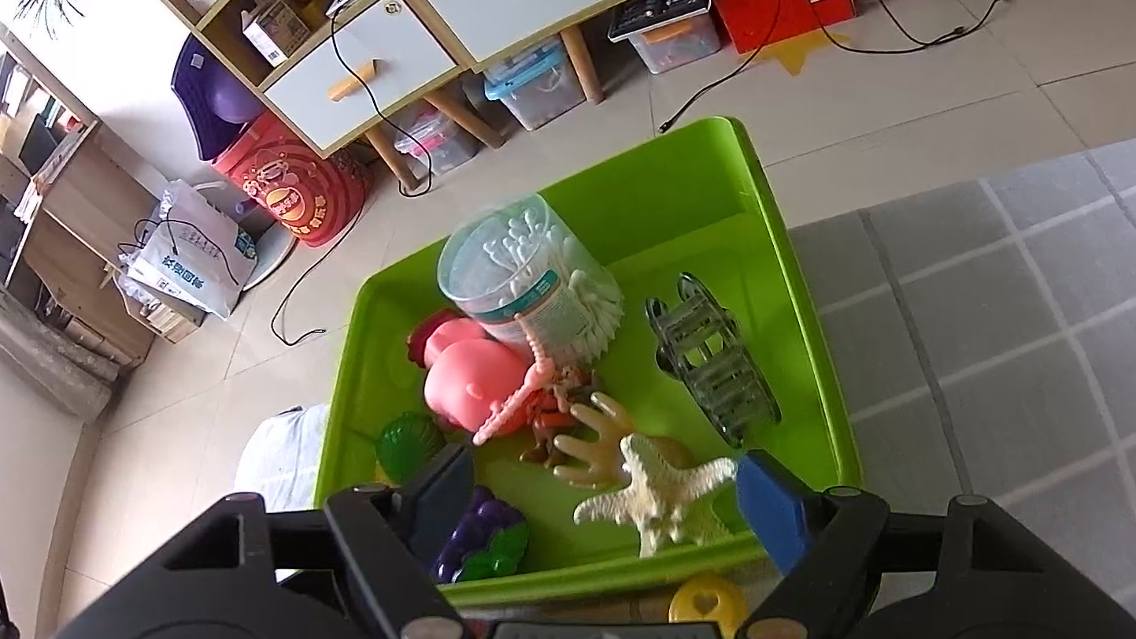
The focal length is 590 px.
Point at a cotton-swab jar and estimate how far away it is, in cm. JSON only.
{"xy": [517, 268], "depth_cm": 26.1}
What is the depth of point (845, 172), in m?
0.70
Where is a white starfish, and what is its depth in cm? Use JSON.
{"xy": [666, 503], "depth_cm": 21.0}
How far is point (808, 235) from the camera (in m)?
0.29
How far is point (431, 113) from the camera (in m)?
1.05
